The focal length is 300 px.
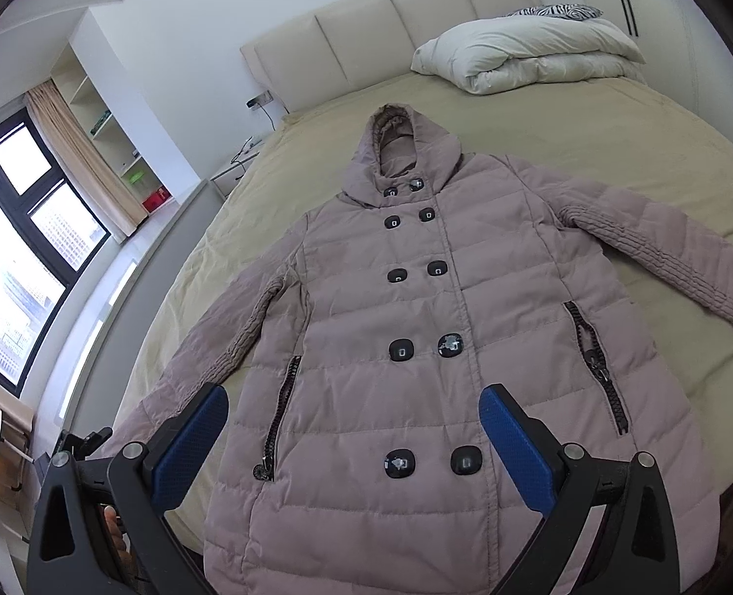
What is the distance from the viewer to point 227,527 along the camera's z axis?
176 millimetres

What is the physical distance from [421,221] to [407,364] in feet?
0.583

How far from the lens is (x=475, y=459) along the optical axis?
0.540 feet

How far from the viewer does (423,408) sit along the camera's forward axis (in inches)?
7.94

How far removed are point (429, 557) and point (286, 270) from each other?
0.321 m

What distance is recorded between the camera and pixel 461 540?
0.431 ft

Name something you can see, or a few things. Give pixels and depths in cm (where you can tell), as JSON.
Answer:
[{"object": "coat", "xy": [411, 329], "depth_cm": 24.8}, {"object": "folded duvet", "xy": [528, 54]}, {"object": "bed", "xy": [583, 123], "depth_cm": 37.9}, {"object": "window", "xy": [24, 240]}, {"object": "headboard", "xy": [363, 39]}]

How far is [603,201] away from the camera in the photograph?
0.233 metres

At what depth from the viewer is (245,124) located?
1812mm

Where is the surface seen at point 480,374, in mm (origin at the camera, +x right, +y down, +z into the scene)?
(79, 52, 201)

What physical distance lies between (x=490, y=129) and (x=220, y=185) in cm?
182.3

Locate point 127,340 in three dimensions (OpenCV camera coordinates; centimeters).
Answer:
(-109.5, 18.3, 111.2)

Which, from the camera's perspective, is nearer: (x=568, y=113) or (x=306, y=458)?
(x=306, y=458)

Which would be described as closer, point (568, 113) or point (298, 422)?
point (298, 422)

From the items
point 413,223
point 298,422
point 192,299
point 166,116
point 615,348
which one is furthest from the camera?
point 166,116

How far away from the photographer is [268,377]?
275 mm

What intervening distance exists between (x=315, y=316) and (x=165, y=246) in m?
1.546

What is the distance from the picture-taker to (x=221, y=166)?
1.879 metres
